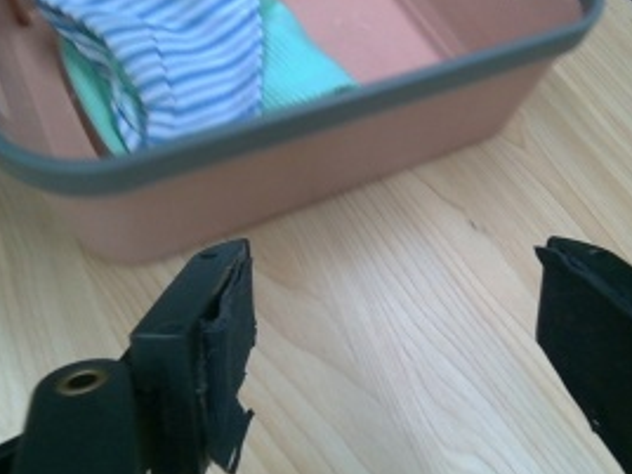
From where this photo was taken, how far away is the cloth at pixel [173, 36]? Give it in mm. 261mm
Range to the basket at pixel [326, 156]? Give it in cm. 22.4cm
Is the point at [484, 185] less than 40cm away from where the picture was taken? Yes
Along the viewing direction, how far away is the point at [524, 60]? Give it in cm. 21.4cm
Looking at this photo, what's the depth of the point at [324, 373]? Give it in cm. 22.5cm
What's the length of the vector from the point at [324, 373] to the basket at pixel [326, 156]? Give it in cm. 9.5cm
